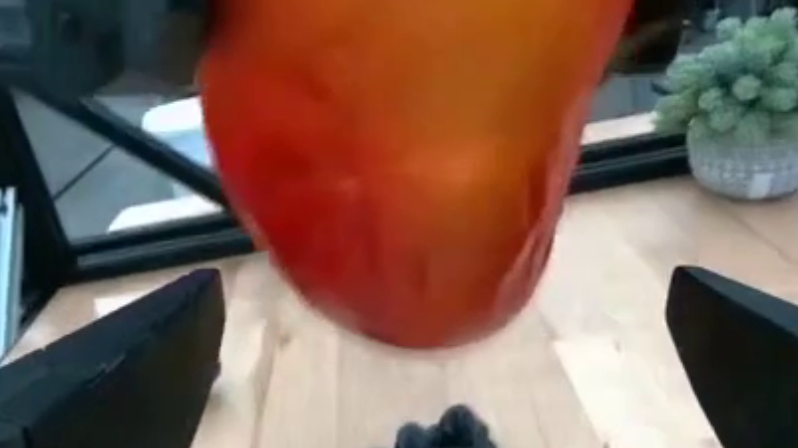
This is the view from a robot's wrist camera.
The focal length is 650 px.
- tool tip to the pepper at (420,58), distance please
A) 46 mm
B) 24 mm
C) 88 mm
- A
